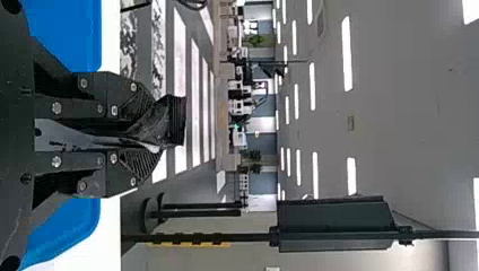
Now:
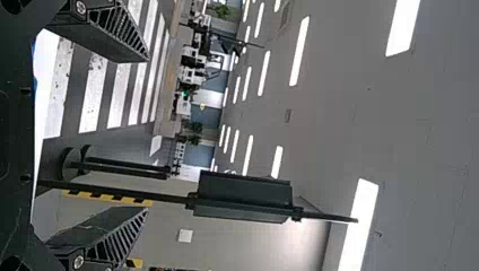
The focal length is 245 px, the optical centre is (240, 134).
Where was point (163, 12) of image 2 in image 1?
[204, 57]
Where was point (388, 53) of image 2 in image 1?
[466, 21]
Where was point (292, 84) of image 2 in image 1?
[347, 88]
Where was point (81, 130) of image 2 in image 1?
[154, 180]
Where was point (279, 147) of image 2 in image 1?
[350, 159]
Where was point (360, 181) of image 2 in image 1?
[475, 180]
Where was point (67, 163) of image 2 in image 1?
[147, 214]
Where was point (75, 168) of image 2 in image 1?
[154, 218]
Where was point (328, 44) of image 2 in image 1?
[379, 36]
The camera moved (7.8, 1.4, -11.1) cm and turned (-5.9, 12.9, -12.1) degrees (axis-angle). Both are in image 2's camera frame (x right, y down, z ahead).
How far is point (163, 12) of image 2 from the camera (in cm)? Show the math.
In image 1: (204, 57)
Lens distortion: small
With the camera's turn undone = (204, 57) rotated by (5.9, -12.9, 12.1) degrees = (164, 11)
Shift in x = 164 − 163 = 1 px, too small to triangulate
Depth ≈ 491.4 cm
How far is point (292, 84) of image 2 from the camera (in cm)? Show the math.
In image 1: (347, 88)
Lens distortion: small
With the camera's turn undone = (347, 88) rotated by (5.9, -12.9, 12.1) degrees = (297, 83)
Shift in x = 297 − 292 = 5 px, too small to triangulate
Depth ≈ 439.8 cm
